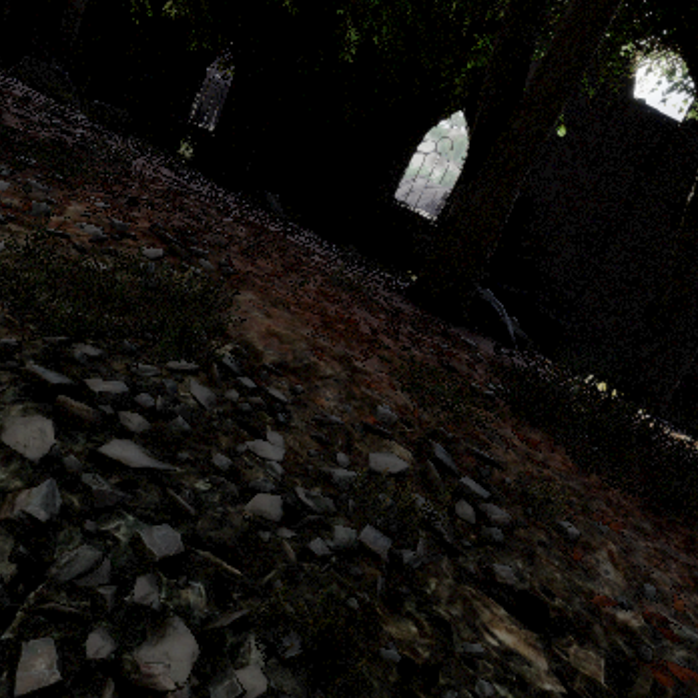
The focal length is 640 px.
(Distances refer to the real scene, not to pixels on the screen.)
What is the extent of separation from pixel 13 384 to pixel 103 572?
3.25 feet

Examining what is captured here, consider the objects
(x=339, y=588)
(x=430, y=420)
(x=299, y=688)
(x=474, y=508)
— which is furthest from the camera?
(x=430, y=420)

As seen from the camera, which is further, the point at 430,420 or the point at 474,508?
the point at 430,420

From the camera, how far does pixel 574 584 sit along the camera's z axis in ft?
9.01

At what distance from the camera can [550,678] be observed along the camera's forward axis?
217cm

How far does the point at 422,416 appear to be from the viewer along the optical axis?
11.6 feet

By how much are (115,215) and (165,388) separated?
2.20m

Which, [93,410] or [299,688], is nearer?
[299,688]

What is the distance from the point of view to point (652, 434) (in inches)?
189

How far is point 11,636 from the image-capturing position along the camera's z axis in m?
1.44

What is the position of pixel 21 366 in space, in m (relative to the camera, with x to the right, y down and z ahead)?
(-1.33, 0.07, 2.46)

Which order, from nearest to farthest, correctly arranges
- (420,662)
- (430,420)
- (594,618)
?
(420,662) → (594,618) → (430,420)

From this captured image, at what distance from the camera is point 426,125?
1852cm

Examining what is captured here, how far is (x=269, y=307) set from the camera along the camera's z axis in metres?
4.04

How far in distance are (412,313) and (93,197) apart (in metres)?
2.61

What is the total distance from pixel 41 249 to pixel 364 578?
2.42 meters

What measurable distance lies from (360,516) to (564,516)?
48.5 inches

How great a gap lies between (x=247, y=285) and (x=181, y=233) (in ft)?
2.48

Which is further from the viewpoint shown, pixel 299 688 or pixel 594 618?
pixel 594 618

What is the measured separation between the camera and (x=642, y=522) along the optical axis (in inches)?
139

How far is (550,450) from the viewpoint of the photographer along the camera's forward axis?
152 inches

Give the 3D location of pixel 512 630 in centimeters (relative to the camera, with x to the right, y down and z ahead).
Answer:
(58, 102, 231)

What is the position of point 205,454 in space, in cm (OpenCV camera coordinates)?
(-57, 42, 245)
